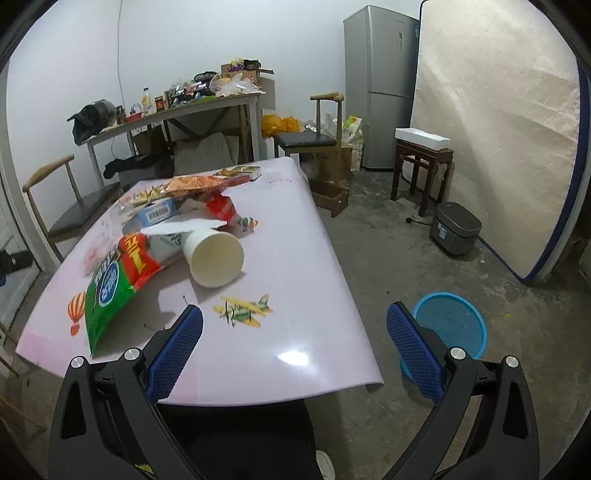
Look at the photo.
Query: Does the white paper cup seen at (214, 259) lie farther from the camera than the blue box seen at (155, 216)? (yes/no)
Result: No
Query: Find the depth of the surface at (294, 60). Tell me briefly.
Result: Depth: 1.793 m.
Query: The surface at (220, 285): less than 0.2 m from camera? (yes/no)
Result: No
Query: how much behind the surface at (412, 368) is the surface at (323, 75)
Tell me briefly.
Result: Close to 1.848 m.
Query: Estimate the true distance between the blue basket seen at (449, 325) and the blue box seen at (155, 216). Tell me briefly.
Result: Somewhere around 0.834 m.
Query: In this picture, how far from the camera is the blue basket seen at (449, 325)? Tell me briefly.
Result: Roughly 0.577 m.
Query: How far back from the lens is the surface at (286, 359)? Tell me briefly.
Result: Roughly 0.202 m from the viewpoint.
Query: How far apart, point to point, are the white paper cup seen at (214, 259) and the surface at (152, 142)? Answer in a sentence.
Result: It comes to 2.053 m.
